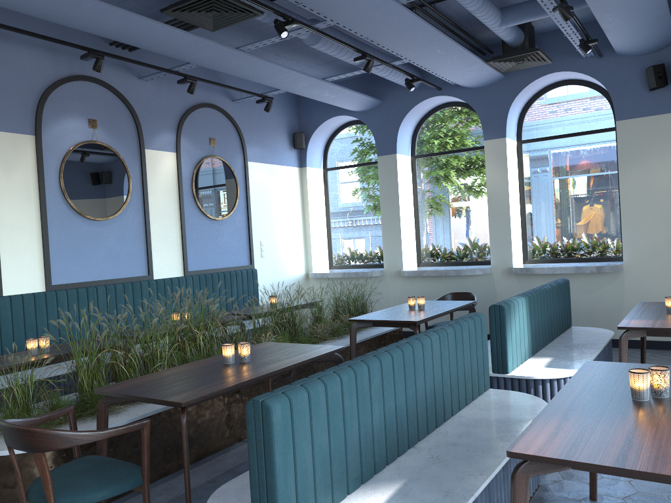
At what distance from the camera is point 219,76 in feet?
25.8

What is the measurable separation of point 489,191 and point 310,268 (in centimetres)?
313

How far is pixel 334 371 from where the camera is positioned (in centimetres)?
236

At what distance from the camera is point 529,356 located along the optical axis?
181 inches

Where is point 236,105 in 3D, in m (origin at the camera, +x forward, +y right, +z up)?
(8.13, -1.39, 2.04)

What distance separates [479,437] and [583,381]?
0.58 m

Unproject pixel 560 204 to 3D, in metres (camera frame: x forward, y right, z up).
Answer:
(7.69, 2.98, 0.62)

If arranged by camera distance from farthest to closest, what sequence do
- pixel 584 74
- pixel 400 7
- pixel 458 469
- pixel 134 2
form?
pixel 584 74
pixel 134 2
pixel 400 7
pixel 458 469

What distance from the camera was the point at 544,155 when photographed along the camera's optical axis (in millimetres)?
7764

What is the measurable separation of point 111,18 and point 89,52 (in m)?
0.95

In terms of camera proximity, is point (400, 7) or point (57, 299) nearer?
point (400, 7)

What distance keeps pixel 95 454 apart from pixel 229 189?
5.00m

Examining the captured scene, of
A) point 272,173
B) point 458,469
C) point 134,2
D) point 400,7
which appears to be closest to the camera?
point 458,469

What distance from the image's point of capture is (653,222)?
6668 mm

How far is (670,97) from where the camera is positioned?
652 cm

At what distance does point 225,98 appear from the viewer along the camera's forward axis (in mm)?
7960

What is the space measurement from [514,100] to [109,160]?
197 inches

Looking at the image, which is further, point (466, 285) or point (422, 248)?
point (422, 248)

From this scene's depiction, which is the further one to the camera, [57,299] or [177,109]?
[177,109]

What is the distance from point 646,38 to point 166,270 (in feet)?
19.3

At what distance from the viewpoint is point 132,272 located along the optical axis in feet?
21.6

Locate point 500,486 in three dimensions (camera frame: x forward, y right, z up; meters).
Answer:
(2.64, 0.75, -1.07)

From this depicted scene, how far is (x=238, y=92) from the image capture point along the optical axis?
322 inches
